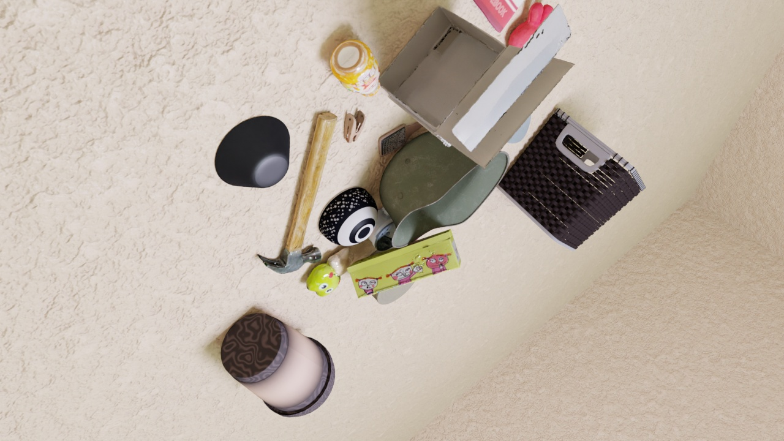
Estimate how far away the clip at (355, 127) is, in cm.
93.2
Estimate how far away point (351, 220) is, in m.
1.038
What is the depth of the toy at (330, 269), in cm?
116.0
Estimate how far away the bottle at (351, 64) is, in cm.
82.5
